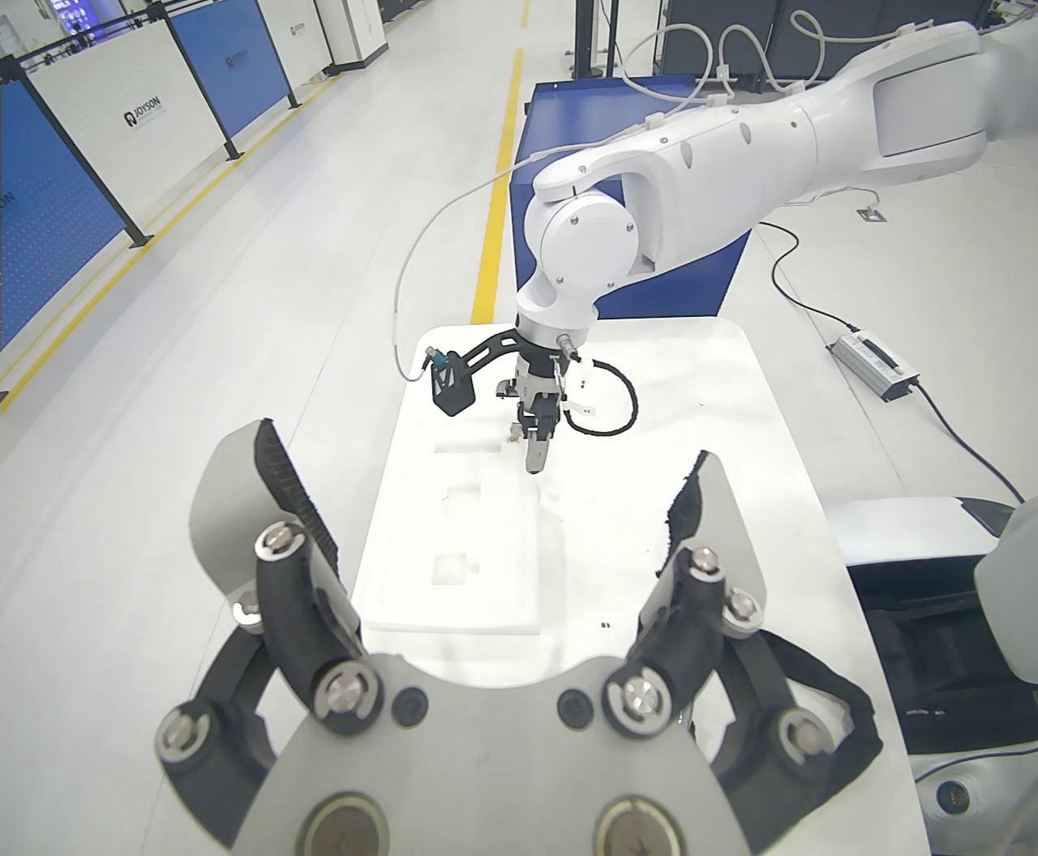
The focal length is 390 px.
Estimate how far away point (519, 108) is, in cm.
314.5
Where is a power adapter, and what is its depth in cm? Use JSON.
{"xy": [888, 375], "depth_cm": 123.1}
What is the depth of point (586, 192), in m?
0.291
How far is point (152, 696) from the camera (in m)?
0.954
